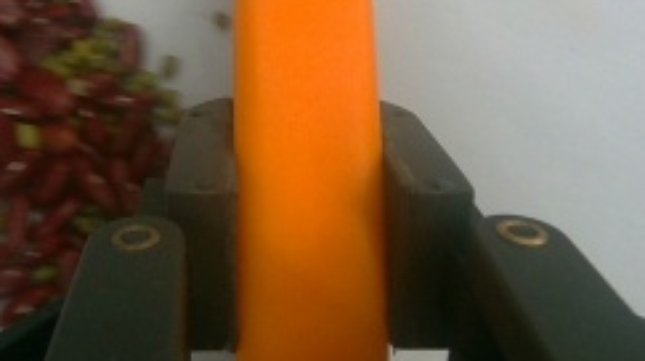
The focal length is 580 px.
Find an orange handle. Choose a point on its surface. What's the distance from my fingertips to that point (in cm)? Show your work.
Where the fingertips would meet: pixel (296, 187), depth ≈ 11.2 cm
Orange handle: pixel (311, 354), depth ≈ 7.7 cm
Ahead = object depth - fingertip depth = 7.7 - 11.2 = -3.5 cm
Right of the fingertips ≈ -0.1 cm
Down from the fingertips ≈ 2.0 cm
Total distance = √(ahead² + right² + down²) = √((-3.5)² + (-0.1)² + 2.0²) = 4.0 cm
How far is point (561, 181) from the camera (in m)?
0.172
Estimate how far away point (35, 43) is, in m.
0.146
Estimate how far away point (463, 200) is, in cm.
7.4
